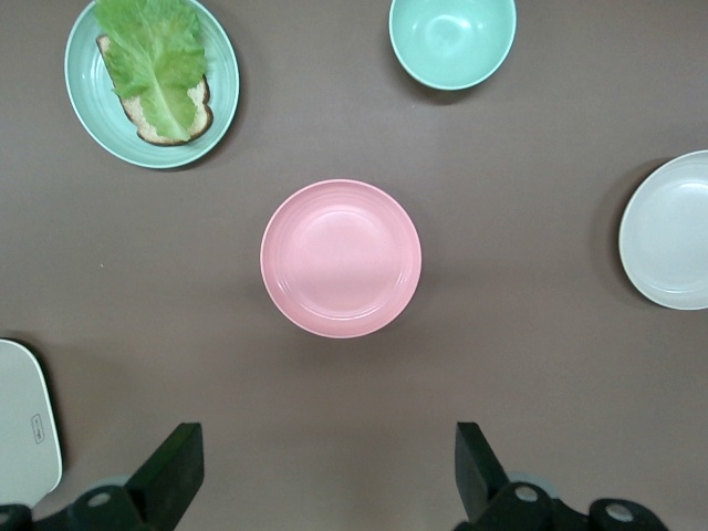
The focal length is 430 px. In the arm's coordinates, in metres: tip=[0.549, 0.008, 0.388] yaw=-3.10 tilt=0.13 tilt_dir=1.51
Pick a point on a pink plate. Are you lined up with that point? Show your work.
Pink plate: at (340, 249)
Going straight down, the gripper lands at: (353, 253)
Gap right in the image: about -0.016 m
Gap up in the image: about 0.005 m
Image right, in the arm's axes = (cos(yaw), sin(yaw)) = (cos(-3.10), sin(-3.10)) = (-0.999, -0.042)
Image up, in the arm's axes = (-sin(yaw), cos(yaw)) = (0.042, -0.999)
Move = gap right * image right + gap up * image up = -0.016 * (-0.999, -0.042) + 0.005 * (0.042, -0.999) = (0.016, -0.004) m
Goal = tip + move = (0.549, 0.008) + (0.016, -0.004) = (0.565, 0.004) m
Length of the move = sqrt(0.016^2 + (-0.004)^2) = 0.016 m
Lined up (within 0.02 m)? 0.016 < 0.02, so yes
